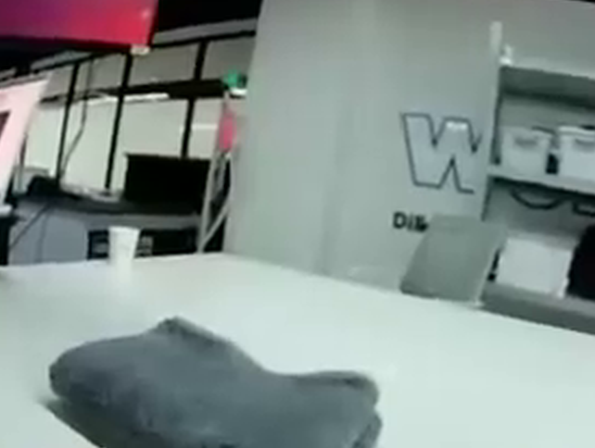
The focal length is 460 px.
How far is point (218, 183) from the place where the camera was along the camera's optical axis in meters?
3.104

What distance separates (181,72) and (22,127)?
12.575ft

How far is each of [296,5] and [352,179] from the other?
132.6 centimetres

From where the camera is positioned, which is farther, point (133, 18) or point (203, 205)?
point (203, 205)

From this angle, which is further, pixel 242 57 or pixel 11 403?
pixel 242 57

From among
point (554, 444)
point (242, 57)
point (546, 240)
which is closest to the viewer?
point (554, 444)

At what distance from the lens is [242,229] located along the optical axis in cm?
312.8

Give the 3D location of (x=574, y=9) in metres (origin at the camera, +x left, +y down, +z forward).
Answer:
(-1.838, -1.470, 2.431)

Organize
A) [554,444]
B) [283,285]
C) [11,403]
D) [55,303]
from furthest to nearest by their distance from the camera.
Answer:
[283,285]
[55,303]
[554,444]
[11,403]

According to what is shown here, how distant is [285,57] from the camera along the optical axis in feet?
10.065

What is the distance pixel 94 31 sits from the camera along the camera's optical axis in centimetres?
71.7

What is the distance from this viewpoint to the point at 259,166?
3.097 m

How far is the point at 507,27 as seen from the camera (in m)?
2.645

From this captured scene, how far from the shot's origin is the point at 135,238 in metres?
1.031

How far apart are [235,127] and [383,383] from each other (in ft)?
9.255

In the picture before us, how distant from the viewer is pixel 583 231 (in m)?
2.384

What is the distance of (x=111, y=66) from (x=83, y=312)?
4.806m

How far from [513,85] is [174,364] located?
257.8cm

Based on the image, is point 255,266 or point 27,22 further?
point 255,266

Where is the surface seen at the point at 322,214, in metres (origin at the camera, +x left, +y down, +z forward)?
(-0.162, -0.063, 2.962)

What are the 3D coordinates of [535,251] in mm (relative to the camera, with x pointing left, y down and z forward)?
(-1281, 126, 2244)

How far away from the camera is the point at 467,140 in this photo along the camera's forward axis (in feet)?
9.021

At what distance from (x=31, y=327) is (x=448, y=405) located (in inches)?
20.66
